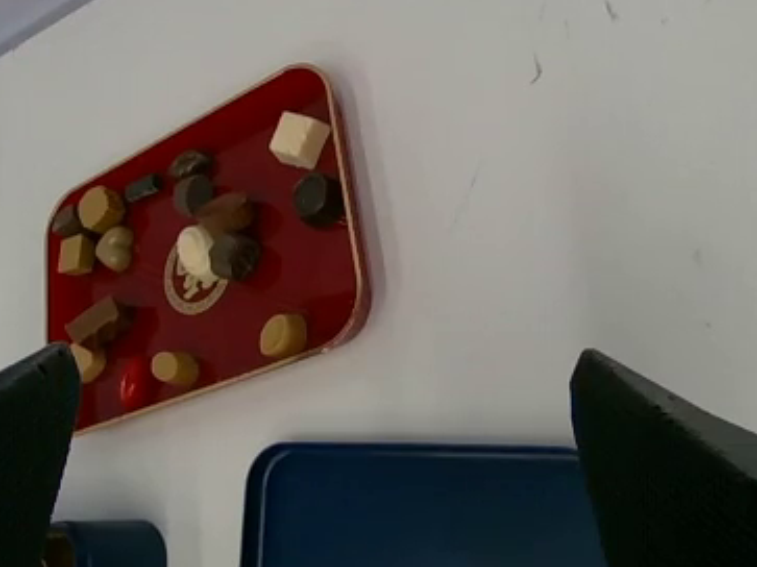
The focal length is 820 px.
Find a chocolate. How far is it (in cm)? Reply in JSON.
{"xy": [318, 194], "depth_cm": 42.7}
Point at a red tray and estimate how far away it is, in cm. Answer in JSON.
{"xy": [307, 274], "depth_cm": 43.8}
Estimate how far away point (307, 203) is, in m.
0.43
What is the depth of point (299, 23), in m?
0.49
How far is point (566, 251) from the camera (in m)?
0.36
